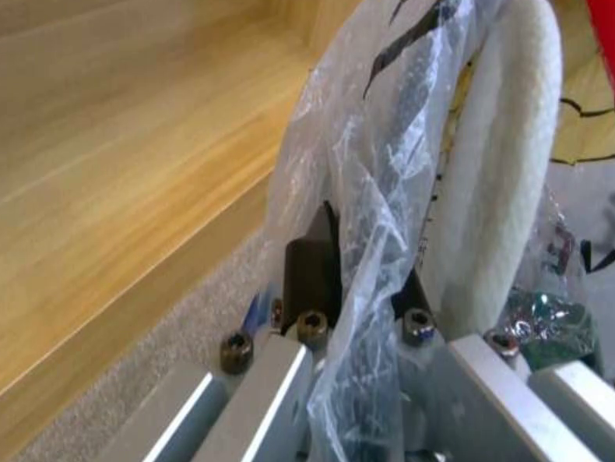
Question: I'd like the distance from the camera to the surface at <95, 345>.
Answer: 33.0 centimetres

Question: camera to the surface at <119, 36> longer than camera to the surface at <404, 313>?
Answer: yes

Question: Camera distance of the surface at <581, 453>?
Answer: 6.4 centimetres

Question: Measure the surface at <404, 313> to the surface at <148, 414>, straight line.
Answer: 6.9 centimetres

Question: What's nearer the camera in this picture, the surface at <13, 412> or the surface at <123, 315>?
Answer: the surface at <13, 412>

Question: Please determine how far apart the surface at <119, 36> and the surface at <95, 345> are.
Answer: 31.2 centimetres

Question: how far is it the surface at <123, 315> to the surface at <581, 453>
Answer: 35.2 centimetres

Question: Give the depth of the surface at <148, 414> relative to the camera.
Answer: 7.6 centimetres

